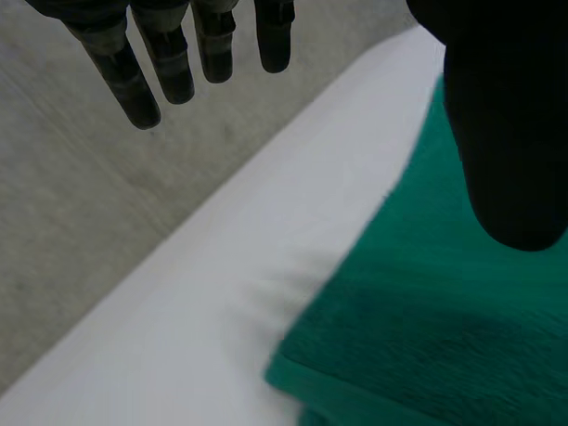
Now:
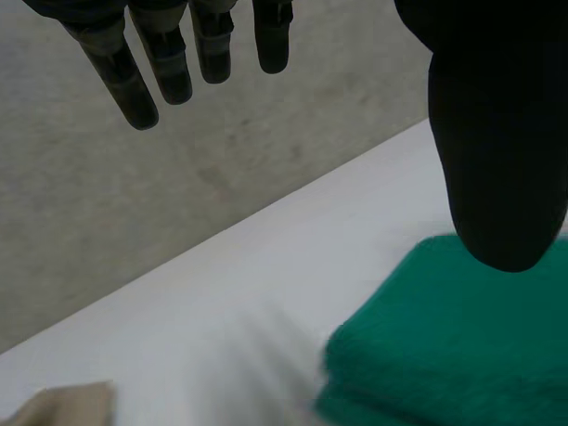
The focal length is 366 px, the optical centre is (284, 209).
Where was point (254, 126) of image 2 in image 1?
[174, 115]
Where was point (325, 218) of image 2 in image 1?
[269, 189]
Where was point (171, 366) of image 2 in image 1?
[132, 392]
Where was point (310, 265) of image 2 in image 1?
[262, 240]
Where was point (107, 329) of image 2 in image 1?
[62, 373]
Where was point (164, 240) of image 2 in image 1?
[109, 261]
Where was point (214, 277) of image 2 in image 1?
[167, 282]
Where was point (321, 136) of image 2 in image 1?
[249, 110]
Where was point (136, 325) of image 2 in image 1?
[93, 359]
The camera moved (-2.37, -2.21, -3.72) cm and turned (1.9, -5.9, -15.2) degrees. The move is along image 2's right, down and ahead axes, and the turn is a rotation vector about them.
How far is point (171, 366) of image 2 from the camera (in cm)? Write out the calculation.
Same point in image 1: (132, 392)
Lens distortion: small
Corrected for the turn = (132, 392) rotated by (-1.9, 5.9, 15.2) degrees = (130, 359)
Disparity in x = 130 - 171 = -41 px
Pixels from centre = 130 - 284 = -154 px
Depth = (focal length * move right - pixels from centre * move ahead) / disparity = (366 * (-2.37) - (-154) * (-3.72)) / (-41) = (-867.42 - 572.88) / (-41) = -1440.3 / (-41) = 35.1 cm
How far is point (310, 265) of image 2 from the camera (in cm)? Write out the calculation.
Same point in image 1: (262, 240)
Lens distortion: small
Corrected for the turn = (262, 240) rotated by (-1.9, 5.9, 15.2) degrees = (290, 250)
Disparity in x = 290 - 310 = -20 px
Pixels from centre = 290 - 284 = 6 px
Depth = (focal length * move right - pixels from centre * move ahead) / disparity = (366 * (-2.37) - 6 * (-3.72)) / (-20) = (-867.42 - (-22.32)) / (-20) = -845.1 / (-20) = 42.3 cm
